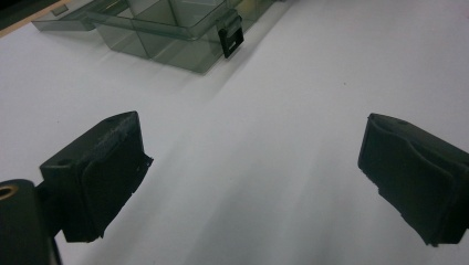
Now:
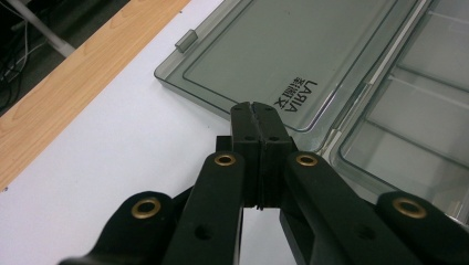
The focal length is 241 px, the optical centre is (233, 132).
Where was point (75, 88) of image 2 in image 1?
out of view
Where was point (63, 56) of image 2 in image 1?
hidden
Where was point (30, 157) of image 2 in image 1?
out of view
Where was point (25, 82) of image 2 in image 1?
out of view
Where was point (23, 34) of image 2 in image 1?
out of view
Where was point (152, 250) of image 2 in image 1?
on the gripper
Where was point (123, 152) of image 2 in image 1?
[0, 59]
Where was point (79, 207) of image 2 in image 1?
out of view
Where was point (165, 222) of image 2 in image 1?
on the gripper
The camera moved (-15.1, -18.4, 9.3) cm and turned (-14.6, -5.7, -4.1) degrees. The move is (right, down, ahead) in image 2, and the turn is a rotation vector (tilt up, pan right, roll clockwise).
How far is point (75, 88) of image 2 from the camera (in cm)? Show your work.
Same point in image 1: out of view, so can't triangulate
Depth ≈ 23.4 cm
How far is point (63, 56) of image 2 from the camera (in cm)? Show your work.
Same point in image 1: hidden, so can't triangulate
Depth ≈ 129.4 cm
